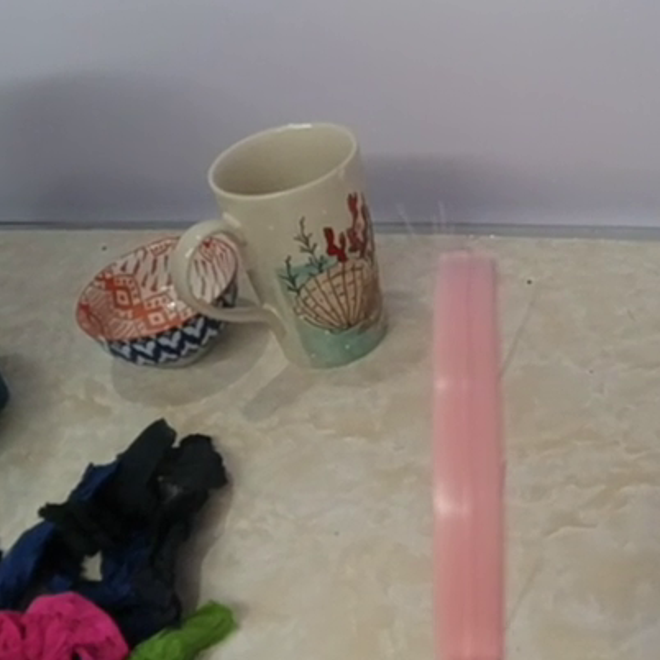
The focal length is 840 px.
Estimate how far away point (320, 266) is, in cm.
49.5
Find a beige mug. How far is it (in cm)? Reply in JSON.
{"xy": [297, 275], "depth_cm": 49.5}
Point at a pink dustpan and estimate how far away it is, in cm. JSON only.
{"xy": [468, 414], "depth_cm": 11.9}
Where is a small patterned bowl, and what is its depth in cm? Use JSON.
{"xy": [128, 309], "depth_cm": 59.1}
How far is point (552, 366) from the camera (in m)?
0.52
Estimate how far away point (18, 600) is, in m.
0.41
